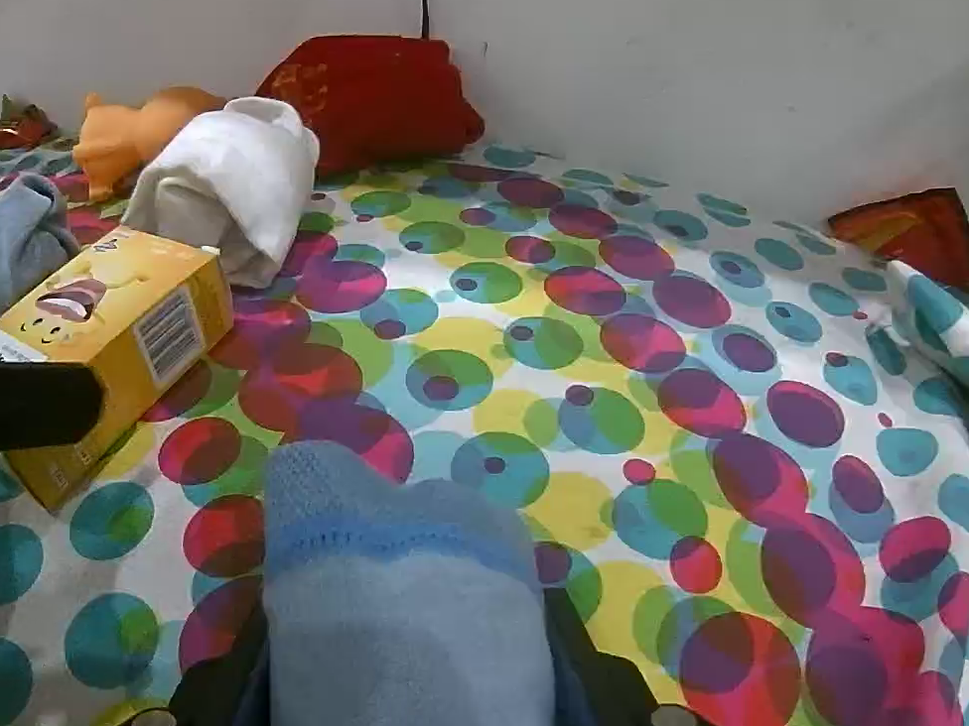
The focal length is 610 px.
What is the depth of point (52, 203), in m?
0.188
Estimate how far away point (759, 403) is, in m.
0.165
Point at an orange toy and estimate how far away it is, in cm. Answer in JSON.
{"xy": [122, 139], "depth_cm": 23.5}
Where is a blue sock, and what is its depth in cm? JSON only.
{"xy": [409, 654], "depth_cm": 8.0}
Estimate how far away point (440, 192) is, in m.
0.243
